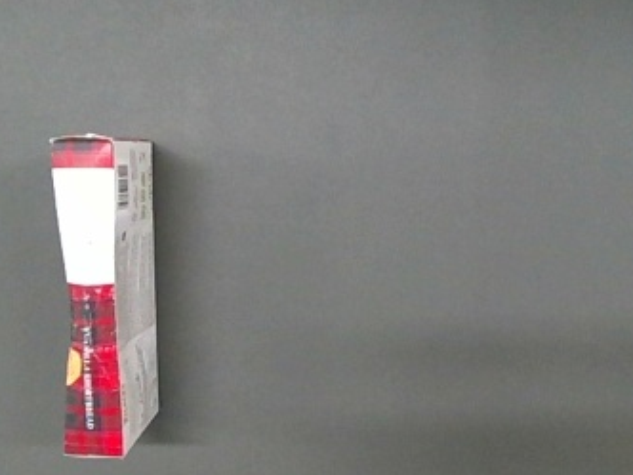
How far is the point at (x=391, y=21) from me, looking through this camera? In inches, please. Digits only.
21
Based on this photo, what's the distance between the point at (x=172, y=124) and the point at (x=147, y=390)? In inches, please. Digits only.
7
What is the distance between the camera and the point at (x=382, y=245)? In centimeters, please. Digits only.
55
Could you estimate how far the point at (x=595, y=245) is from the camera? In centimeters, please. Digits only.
54
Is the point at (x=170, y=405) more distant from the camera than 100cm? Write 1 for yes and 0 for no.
0
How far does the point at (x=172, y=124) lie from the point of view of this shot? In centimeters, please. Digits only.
54
